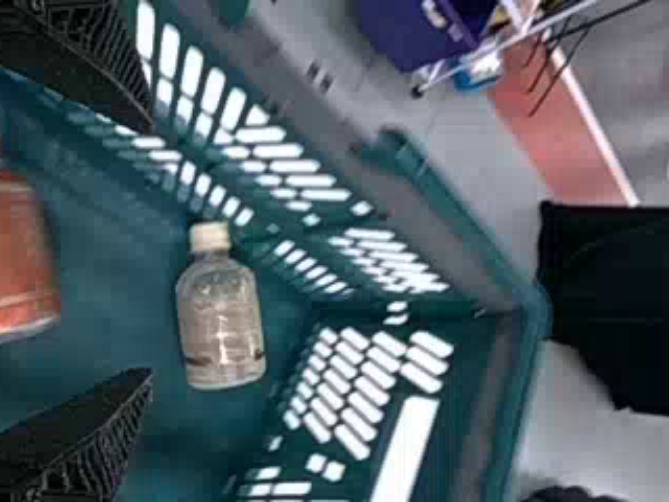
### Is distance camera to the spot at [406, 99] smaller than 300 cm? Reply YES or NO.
YES.

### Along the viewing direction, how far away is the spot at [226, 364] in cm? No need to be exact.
34

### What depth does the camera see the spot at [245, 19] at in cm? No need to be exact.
18

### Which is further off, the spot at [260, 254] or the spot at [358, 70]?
spot at [358, 70]

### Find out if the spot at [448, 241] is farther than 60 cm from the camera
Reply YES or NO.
NO.

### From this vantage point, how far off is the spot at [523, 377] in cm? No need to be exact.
29

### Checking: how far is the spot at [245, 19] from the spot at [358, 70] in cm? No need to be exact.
174

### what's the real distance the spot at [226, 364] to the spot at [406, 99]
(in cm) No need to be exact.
187

